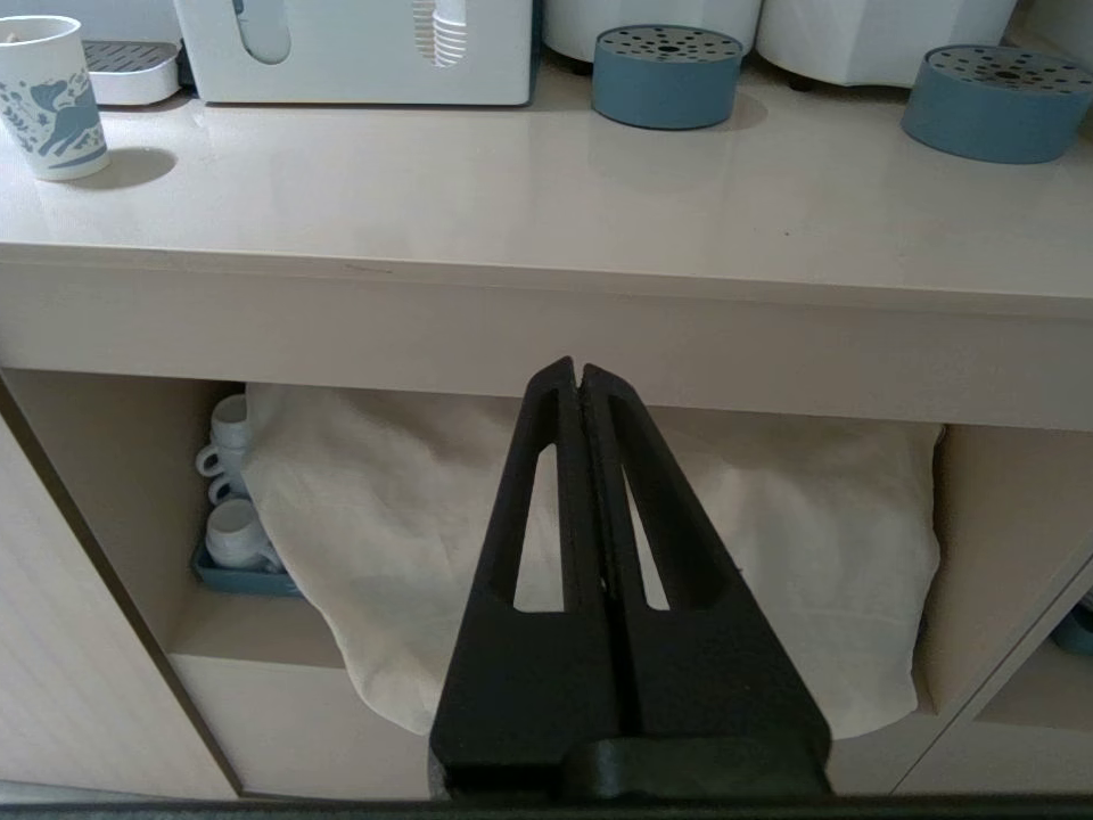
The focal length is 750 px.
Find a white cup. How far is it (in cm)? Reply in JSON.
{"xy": [237, 542], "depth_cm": 80.4}
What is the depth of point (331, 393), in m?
0.769
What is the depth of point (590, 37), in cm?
65.5
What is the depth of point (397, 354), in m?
0.480
